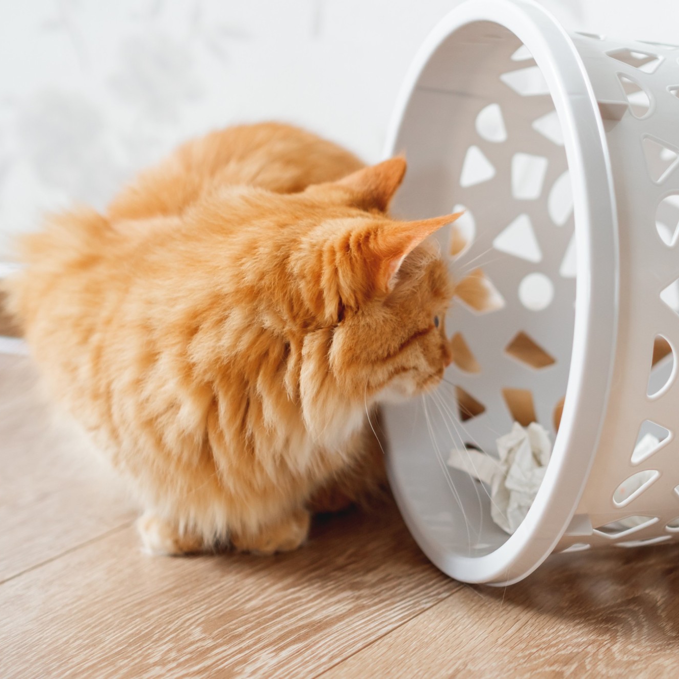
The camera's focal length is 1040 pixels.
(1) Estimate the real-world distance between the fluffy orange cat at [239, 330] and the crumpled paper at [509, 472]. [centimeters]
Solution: 17.5 cm.
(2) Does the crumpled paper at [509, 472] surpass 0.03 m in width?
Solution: Yes.
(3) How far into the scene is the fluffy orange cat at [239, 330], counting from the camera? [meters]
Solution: 0.464 m.
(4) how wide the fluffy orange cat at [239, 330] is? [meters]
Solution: 0.188 m.
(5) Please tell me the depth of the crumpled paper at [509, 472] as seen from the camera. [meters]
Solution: 0.554 m.
